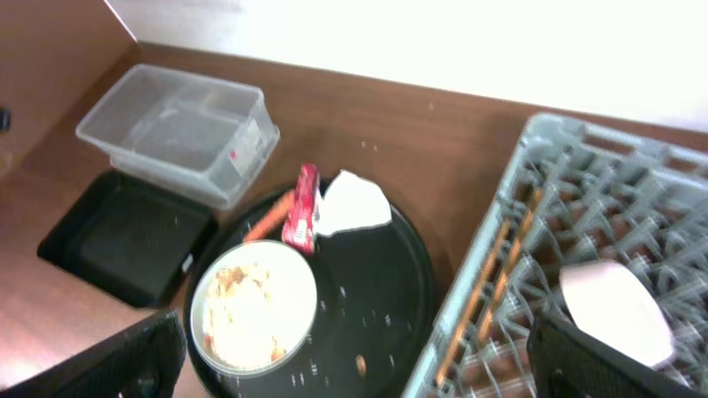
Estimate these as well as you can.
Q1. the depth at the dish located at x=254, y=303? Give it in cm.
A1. Maybe 50.6 cm.

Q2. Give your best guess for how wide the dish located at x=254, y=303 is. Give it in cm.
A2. 18.4 cm

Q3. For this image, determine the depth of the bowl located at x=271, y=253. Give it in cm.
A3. Maybe 55.0 cm.

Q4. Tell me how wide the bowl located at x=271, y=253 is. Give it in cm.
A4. I'd estimate 18.5 cm.

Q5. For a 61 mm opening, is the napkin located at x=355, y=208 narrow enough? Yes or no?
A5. no

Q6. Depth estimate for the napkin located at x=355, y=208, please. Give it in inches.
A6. 22.1 in.

